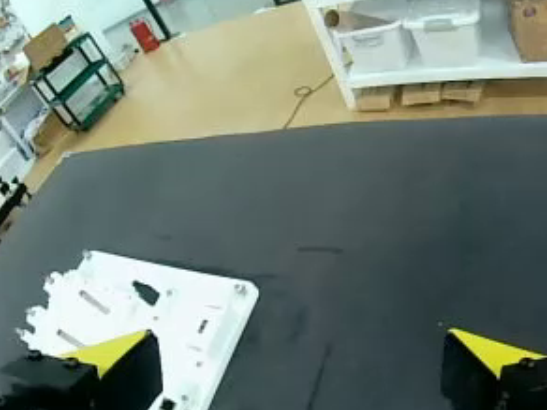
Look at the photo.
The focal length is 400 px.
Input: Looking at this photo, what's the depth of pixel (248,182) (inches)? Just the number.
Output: 18.9
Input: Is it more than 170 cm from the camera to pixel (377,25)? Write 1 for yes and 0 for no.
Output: 0
